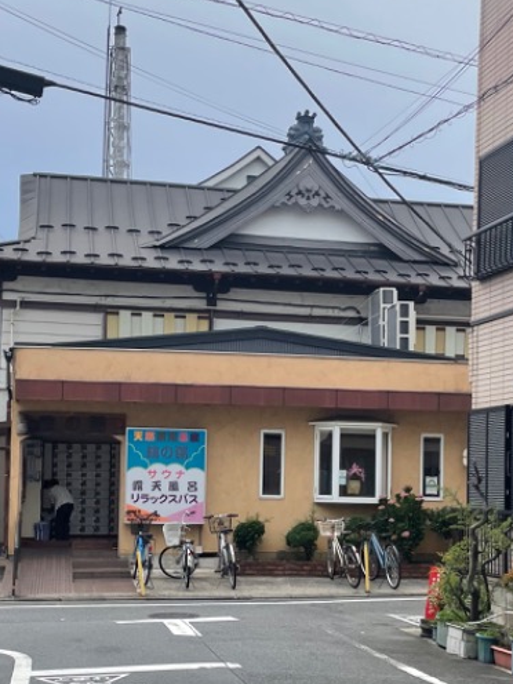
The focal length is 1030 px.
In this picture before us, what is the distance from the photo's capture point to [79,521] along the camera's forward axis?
22.8 m

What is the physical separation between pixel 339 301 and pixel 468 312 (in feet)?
12.6

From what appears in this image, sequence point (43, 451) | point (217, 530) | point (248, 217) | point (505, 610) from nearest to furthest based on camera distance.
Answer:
point (505, 610) < point (217, 530) < point (43, 451) < point (248, 217)

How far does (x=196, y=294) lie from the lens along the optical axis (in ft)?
83.9

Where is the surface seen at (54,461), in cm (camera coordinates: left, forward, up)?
(446, 2269, -264)

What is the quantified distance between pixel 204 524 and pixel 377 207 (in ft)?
39.6

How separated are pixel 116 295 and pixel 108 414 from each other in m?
5.15

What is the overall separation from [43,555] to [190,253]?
29.9ft

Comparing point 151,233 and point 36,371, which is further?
point 151,233

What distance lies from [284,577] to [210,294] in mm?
8781

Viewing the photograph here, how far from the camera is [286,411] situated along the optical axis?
20487 millimetres

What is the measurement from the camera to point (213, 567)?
19.4 meters

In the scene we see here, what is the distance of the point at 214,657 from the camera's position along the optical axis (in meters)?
10.1

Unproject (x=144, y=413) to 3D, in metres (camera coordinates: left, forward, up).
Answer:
(2.17, 19.97, -1.38)

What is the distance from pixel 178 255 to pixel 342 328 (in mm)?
4474

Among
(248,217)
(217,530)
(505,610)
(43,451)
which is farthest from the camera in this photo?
(248,217)

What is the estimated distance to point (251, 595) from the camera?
16.7 m

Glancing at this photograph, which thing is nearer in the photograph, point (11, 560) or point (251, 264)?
point (11, 560)

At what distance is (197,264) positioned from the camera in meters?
25.4

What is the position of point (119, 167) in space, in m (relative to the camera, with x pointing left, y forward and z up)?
(5.60, 43.48, 7.02)

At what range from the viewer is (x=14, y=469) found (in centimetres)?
1949

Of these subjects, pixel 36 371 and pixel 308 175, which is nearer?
pixel 36 371

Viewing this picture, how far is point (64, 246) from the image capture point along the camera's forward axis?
25.8 metres
